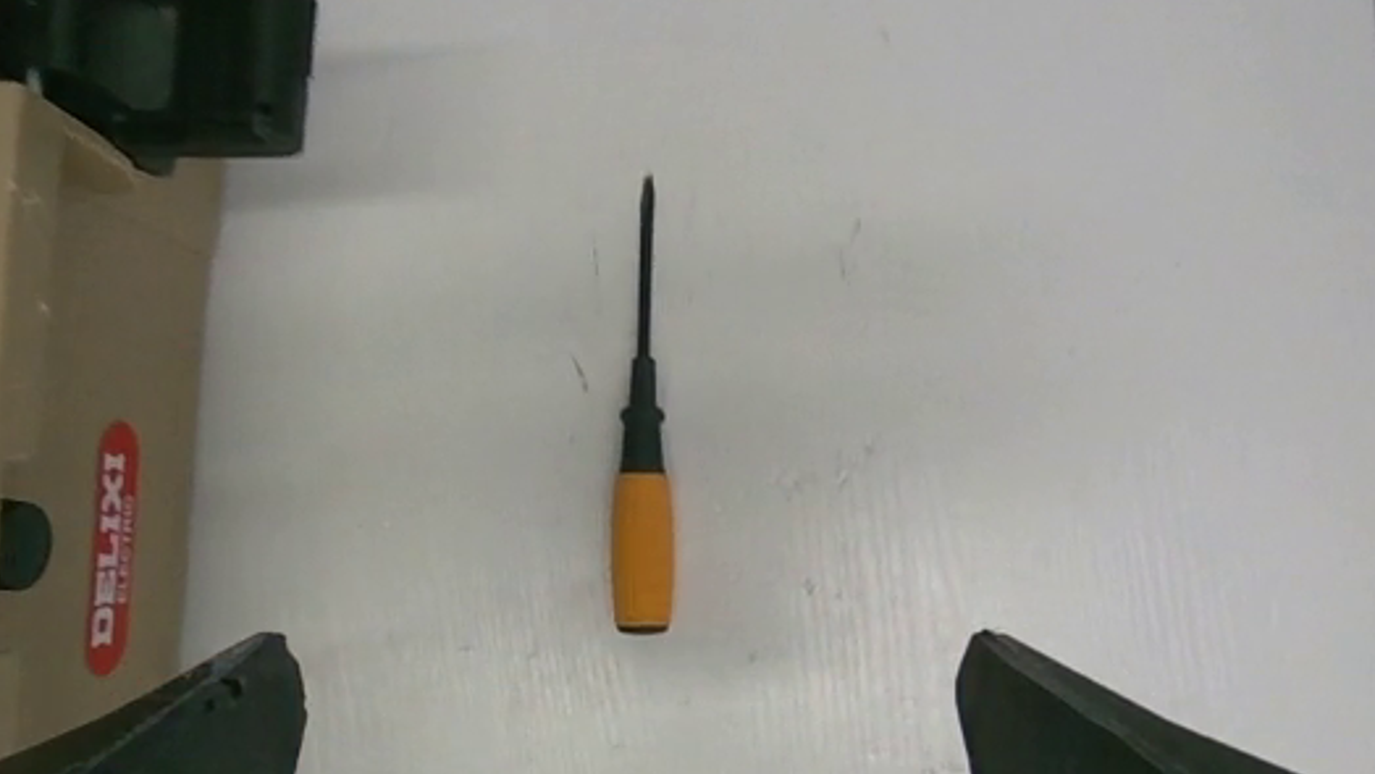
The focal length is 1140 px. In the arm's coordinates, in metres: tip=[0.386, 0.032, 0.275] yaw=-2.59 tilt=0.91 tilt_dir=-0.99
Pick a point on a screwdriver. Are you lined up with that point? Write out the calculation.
Screwdriver: pixel (644, 557)
Spot straight below the gripper: (673, 585)
Offset right in the picture ≈ -0.009 m
Offset up in the picture ≈ 0.009 m
Picture right, in the arm's axes = (cos(yaw), sin(yaw)) = (cos(-2.59), sin(-2.59)) = (-0.852, -0.524)
Picture up, in the arm's axes = (-sin(yaw), cos(yaw)) = (0.524, -0.852)
Move = offset right × picture right + offset up × picture up = -0.009 × (-0.852, -0.524) + 0.009 × (0.524, -0.852) = (0.012, -0.003) m
New position = tip + move = (0.386, 0.032) + (0.012, -0.003) = (0.398, 0.029) m
Length of the move = √(0.012² + (-0.003)²) = 0.012 m
Lined up (within 0.02 m)? 0.012 < 0.02, so yes
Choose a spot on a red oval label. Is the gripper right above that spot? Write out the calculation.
Red oval label: pixel (119, 442)
Spot straight below the gripper: (673, 585)
Offset right in the picture ≈ -0.168 m
Offset up in the picture ≈ 0.046 m
Picture right, in the arm's axes = (cos(yaw), sin(yaw)) = (cos(-2.59), sin(-2.59)) = (-0.852, -0.524)
Picture up, in the arm's axes = (-sin(yaw), cos(yaw)) = (0.524, -0.852)
Move = offset right × picture right + offset up × picture up = -0.168 × (-0.852, -0.524) + 0.046 × (0.524, -0.852) = (0.167, 0.049) m
New position = tip + move = (0.386, 0.032) + (0.167, 0.049) = (0.553, 0.081) m
Length of the move = √(0.167² + 0.049²) = 0.174 m
Lined up (within 0.02 m)? 0.174 ≥ 0.02, so no
